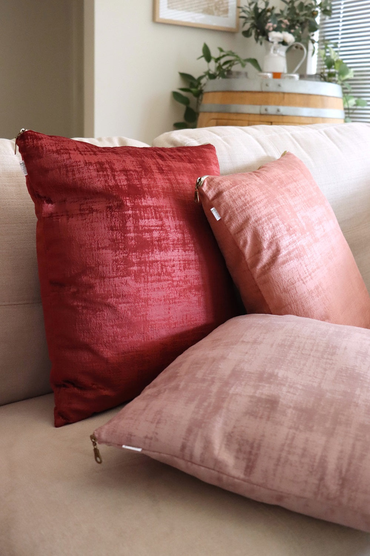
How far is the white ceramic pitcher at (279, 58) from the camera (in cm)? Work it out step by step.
Endpoints: (264, 57), (306, 57)
Real size ≈ 18.4 cm
Apparent size = 306 - 264 = 42 px
Focal length ≈ 510 px
Depth = focal length * real size / apparent size = 510 * 18.4 / 42 = 223.4 cm
